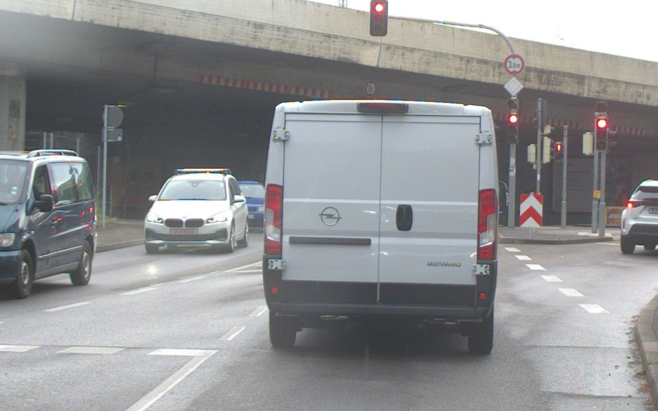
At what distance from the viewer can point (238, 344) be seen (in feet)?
49.3

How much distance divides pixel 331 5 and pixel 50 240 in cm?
3466

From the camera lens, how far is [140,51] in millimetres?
53850

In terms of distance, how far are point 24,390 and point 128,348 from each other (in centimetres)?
324

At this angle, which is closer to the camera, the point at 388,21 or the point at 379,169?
the point at 379,169

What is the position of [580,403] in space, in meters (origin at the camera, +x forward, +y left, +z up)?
(13.04, -1.85, -1.45)

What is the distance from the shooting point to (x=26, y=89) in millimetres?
51940

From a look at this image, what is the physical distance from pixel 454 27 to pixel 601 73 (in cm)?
854

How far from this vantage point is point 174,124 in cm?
7810

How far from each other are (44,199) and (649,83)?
162 feet

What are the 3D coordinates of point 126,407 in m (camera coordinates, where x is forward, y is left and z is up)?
(12.15, 1.40, -1.38)

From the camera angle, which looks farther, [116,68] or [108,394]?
[116,68]

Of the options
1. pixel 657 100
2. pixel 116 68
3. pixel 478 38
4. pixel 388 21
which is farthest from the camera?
pixel 657 100

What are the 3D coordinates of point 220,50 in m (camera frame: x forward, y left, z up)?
(55.36, 3.38, 4.82)

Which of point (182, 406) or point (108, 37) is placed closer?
point (182, 406)

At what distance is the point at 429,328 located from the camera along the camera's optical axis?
1499 centimetres

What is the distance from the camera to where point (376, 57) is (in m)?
57.6

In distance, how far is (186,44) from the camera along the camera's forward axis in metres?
54.0

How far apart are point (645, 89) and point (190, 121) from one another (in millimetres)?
19440

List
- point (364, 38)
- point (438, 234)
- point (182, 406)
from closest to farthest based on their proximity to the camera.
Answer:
1. point (182, 406)
2. point (438, 234)
3. point (364, 38)

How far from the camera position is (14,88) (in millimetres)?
51855

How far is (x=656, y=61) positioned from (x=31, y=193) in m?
49.1

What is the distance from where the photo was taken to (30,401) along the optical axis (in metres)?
12.4
